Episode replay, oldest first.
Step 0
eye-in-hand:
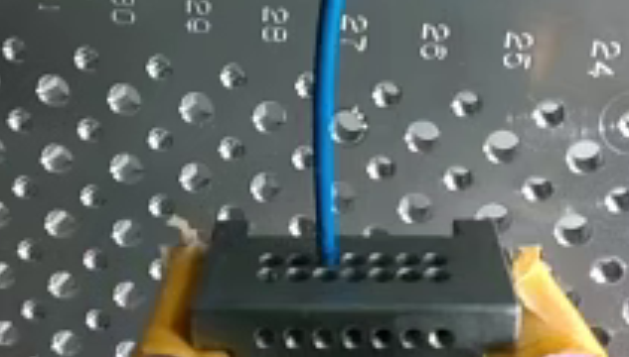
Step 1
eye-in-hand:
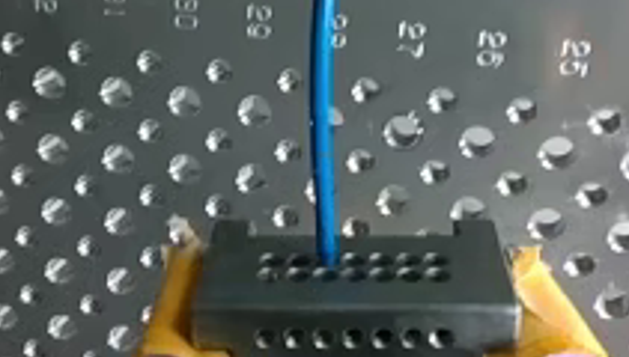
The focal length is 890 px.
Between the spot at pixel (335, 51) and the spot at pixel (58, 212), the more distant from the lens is the spot at pixel (58, 212).
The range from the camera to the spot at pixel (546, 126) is 22 cm.
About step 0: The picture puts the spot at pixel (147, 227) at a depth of 25 cm.
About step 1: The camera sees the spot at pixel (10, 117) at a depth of 26 cm.
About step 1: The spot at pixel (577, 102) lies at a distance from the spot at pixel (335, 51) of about 6 cm.
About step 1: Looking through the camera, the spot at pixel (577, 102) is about 22 cm away.
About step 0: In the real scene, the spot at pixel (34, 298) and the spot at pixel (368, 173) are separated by 11 cm, point to point.
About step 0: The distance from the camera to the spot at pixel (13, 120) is 25 cm.
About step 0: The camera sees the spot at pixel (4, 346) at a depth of 28 cm.
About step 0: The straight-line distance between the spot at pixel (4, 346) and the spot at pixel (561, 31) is 19 cm.
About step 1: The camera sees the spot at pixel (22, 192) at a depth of 27 cm.
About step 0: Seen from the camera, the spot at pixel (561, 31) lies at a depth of 21 cm.
